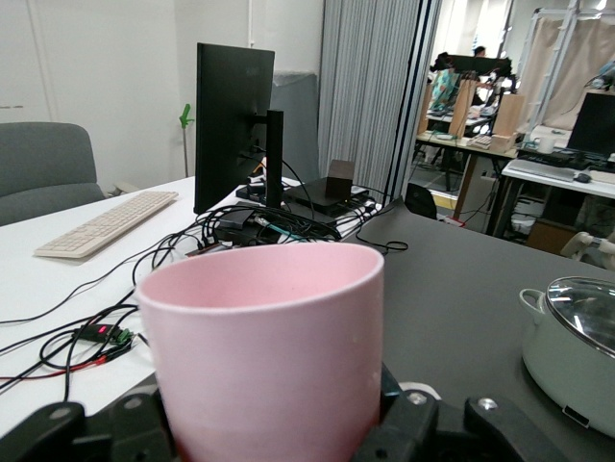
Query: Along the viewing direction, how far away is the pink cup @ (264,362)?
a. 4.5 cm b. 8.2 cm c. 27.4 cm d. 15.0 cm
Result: b
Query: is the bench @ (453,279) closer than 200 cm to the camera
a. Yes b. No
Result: a
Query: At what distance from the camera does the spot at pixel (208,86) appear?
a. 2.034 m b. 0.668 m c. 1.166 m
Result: b
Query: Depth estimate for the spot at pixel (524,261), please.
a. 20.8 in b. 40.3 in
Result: b
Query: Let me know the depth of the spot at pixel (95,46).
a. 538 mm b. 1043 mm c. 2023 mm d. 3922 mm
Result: c
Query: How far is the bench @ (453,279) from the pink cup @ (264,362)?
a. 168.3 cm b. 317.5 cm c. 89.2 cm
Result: c
